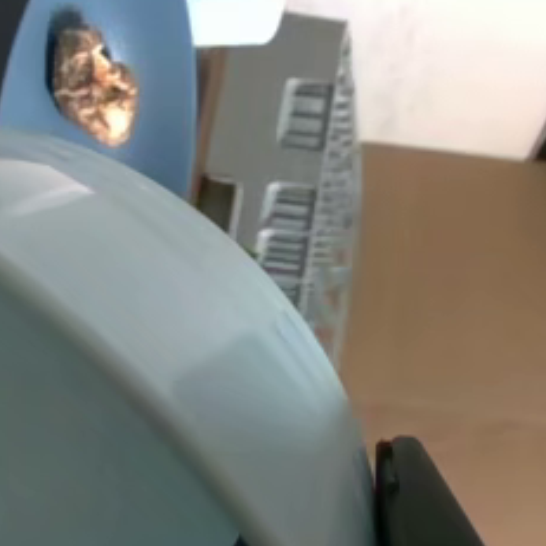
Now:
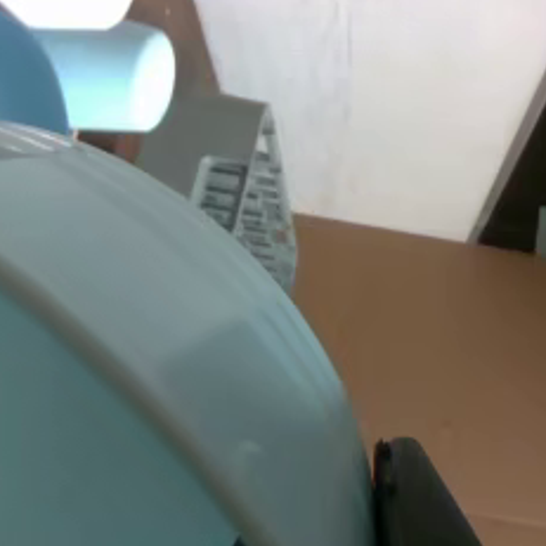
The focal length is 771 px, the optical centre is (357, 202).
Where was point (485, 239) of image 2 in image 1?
[543, 156]
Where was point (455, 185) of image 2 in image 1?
[514, 102]
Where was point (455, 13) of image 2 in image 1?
out of view
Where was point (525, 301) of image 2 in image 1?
out of view
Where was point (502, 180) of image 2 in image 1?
out of view
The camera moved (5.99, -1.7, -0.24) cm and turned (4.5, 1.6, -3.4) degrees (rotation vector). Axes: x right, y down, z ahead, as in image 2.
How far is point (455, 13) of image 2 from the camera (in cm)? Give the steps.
In image 1: out of view, so can't triangulate
Depth by eye ≈ 70.9 cm
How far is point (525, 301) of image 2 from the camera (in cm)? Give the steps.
In image 1: out of view, so can't triangulate
Depth by eye ≈ 121.9 cm
